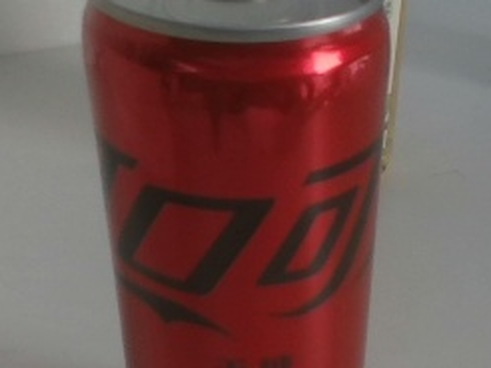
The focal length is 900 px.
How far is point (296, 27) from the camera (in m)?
0.140
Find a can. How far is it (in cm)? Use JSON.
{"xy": [240, 257], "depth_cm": 15.9}
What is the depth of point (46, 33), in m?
0.525
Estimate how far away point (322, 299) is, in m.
0.174
